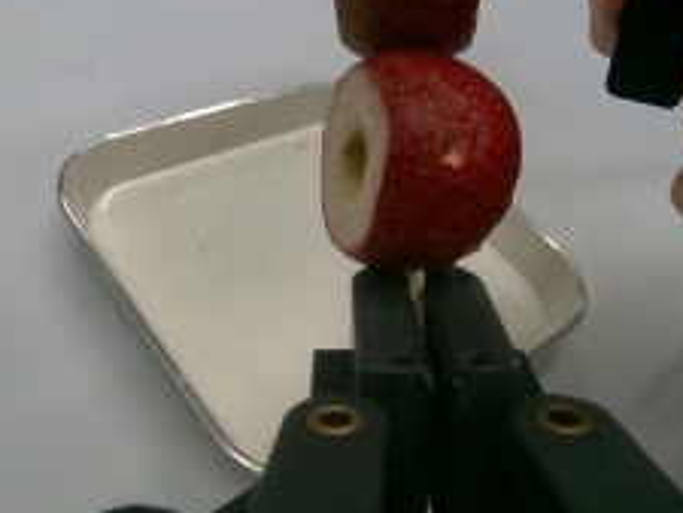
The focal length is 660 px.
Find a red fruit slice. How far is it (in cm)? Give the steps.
Position in the image: (420, 141)
Edges: (421, 53), (421, 265)
Apparent size = 265 − 53 = 212 px
True size ≈ 3.0 cm
Depth = focal length × true size / apparent size = 660 × 3.0 / 212 = 9.3 cm
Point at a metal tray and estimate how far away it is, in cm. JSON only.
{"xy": [189, 192], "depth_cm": 25.0}
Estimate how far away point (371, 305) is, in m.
0.093
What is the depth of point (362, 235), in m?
0.097
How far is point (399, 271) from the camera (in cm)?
10.3
